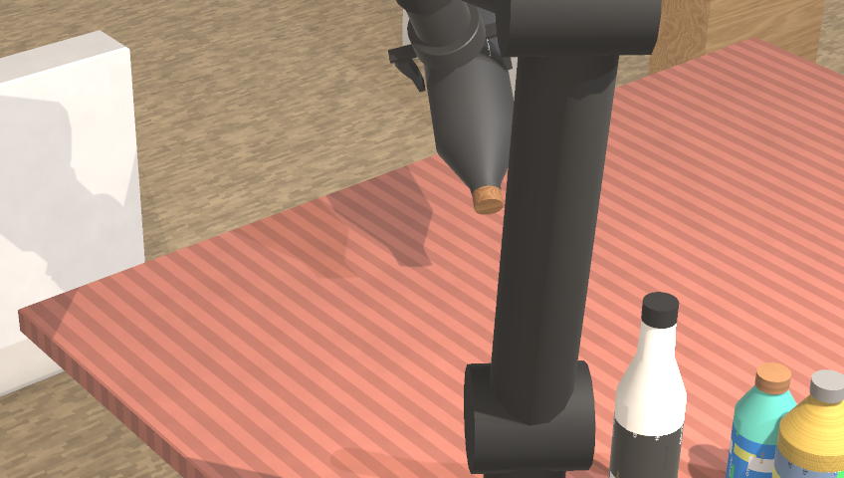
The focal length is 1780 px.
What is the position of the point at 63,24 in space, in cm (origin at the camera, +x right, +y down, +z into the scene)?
(-84.6, -50.6, 419.4)

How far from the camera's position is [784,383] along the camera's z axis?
5.041 feet

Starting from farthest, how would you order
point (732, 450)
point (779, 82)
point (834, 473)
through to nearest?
point (779, 82), point (732, 450), point (834, 473)

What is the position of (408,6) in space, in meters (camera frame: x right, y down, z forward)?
(-0.013, -0.223, 1.709)

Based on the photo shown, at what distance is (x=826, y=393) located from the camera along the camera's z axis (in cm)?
147.0

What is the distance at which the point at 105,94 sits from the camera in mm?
2787

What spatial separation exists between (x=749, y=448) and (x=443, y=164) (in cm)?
71.1

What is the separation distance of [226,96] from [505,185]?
1.85 meters

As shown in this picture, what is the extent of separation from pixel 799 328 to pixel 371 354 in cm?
45.1

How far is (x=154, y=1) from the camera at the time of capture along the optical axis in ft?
14.18

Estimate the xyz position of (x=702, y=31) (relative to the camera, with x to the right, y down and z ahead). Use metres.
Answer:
(0.455, -0.337, 2.886)

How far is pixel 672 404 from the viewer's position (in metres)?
1.50

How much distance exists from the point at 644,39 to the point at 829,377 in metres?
0.48

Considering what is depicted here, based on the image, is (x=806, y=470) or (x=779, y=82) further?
(x=779, y=82)

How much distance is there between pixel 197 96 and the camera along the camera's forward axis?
387.7cm

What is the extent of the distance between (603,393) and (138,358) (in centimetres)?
46.7

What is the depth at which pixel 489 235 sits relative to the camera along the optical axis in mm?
2017

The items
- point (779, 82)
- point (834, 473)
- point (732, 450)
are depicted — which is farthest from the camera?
point (779, 82)

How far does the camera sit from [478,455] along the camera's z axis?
1.39 m

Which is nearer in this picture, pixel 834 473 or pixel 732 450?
pixel 834 473

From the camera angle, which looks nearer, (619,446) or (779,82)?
(619,446)

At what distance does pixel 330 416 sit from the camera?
1.71 metres

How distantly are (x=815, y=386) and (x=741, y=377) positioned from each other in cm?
30.9
